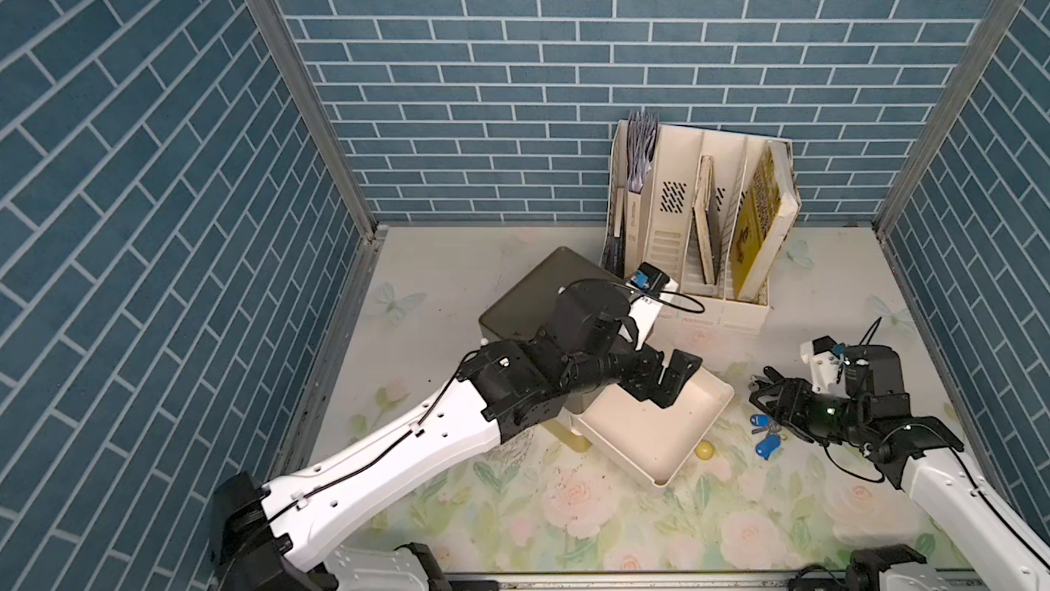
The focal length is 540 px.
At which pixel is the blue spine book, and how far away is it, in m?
(639, 163), 0.901 m
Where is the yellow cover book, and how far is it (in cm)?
(773, 206), 91.6 cm
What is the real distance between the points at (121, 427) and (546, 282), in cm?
54.8
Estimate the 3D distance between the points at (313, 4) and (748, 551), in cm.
110.6
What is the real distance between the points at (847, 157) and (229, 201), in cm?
112.6
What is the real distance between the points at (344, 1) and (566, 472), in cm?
84.9
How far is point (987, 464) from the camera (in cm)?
94.4
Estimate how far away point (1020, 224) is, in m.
0.864
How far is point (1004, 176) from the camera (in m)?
0.909
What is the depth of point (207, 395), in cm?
76.7
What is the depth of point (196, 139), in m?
0.746
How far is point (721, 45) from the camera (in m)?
0.948
